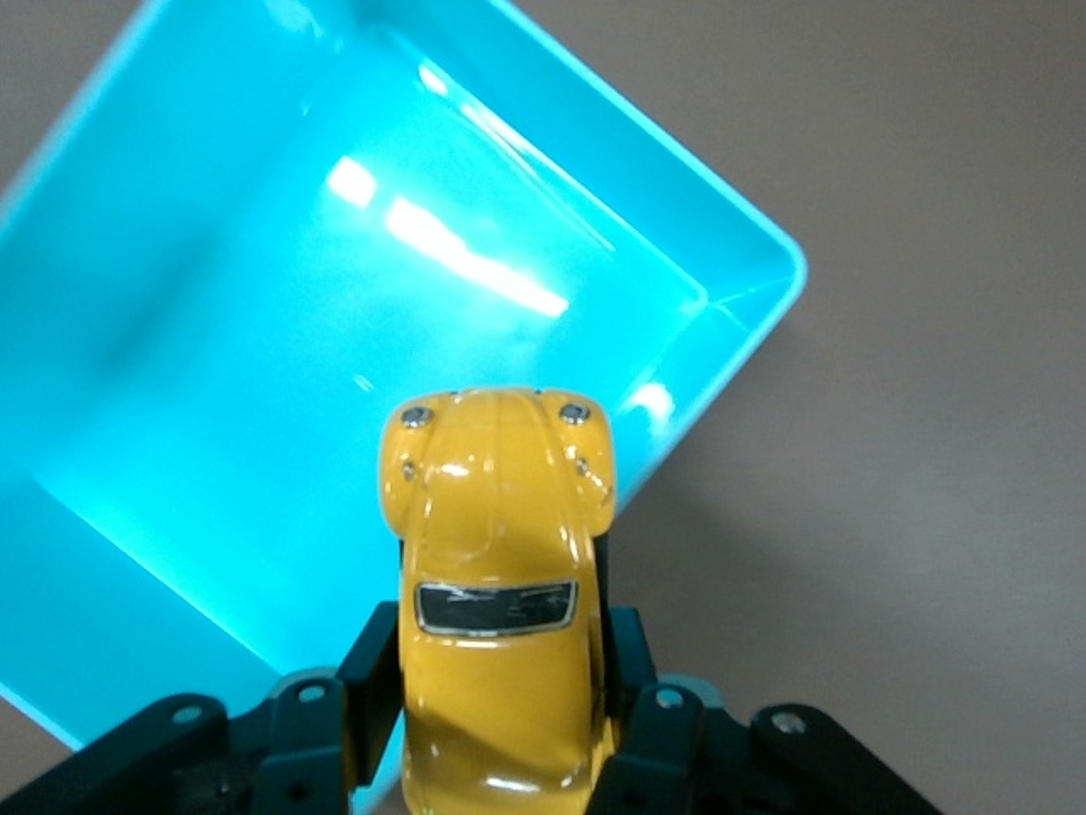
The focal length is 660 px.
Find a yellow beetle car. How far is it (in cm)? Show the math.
Location: (496, 476)
Opposite edges: (401, 601), (601, 601)
Size in the image = 601 − 401 = 200 px
True size ≈ 4.0 cm
Distance from the camera = focal length × true size ÷ size in the image = 660 × 4.0 ÷ 200 = 13.2 cm
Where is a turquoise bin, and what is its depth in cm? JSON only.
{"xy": [307, 216], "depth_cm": 33.3}
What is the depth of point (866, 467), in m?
0.342
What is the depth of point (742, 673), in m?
0.352
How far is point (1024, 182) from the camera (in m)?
0.329
